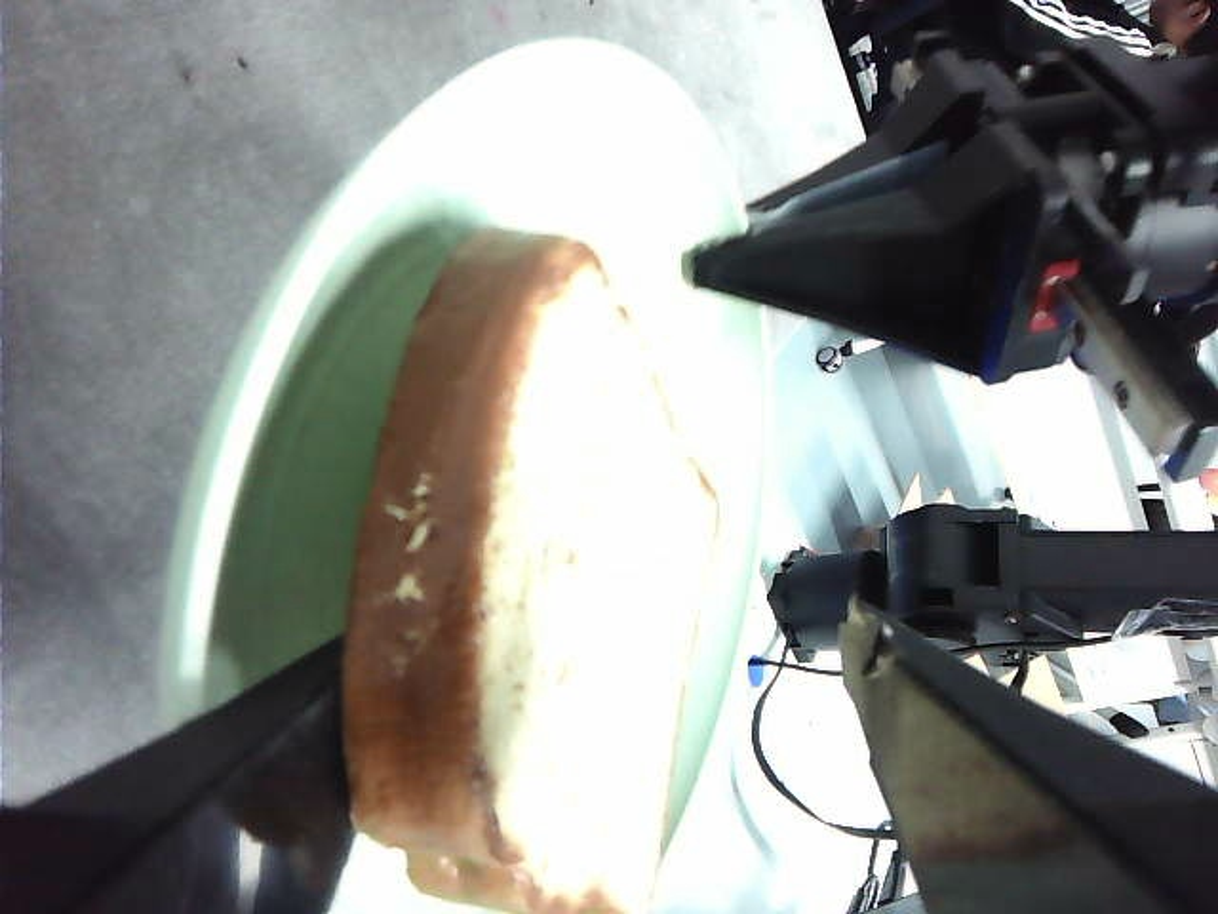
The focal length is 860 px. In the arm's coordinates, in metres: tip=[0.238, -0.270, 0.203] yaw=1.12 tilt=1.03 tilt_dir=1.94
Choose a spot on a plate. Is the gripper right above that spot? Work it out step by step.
Plate: pixel (286, 476)
Spot straight below the gripper: (620, 632)
Offset right in the image: about -0.053 m
Offset up in the image: about 0.014 m
Image right, in the arm's axes = (cos(yaw), sin(yaw)) = (cos(1.12), sin(1.12)) = (0.436, 0.900)
Image up, in the arm's axes = (-sin(yaw), cos(yaw)) = (-0.900, 0.436)
Move = offset right * image right + offset up * image up = -0.053 * (0.436, 0.900) + 0.014 * (-0.900, 0.436) = (-0.036, -0.042) m
New position = tip + move = (0.238, -0.270) + (-0.036, -0.042) = (0.202, -0.312) m
Distance to move = sqrt((-0.036)^2 + (-0.042)^2) = 0.055 m
Lined up (within 0.02 m)? 0.055 >= 0.02, so no
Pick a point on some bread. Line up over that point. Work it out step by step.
Bread: pixel (533, 572)
Spot straight below the gripper: (620, 632)
Offset right in the image: about -0.027 m
Offset up in the image: about 0.005 m
Image right, in the arm's axes = (cos(yaw), sin(yaw)) = (cos(1.12), sin(1.12)) = (0.436, 0.900)
Image up, in the arm's axes = (-sin(yaw), cos(yaw)) = (-0.900, 0.436)
Move = offset right * image right + offset up * image up = -0.027 * (0.436, 0.900) + 0.005 * (-0.900, 0.436) = (-0.016, -0.022) m
New position = tip + move = (0.238, -0.270) + (-0.016, -0.022) = (0.222, -0.292) m
Distance to move = sqrt((-0.016)^2 + (-0.022)^2) = 0.027 m
Lined up before the move (within 0.02 m)? 0.027 >= 0.02, so no
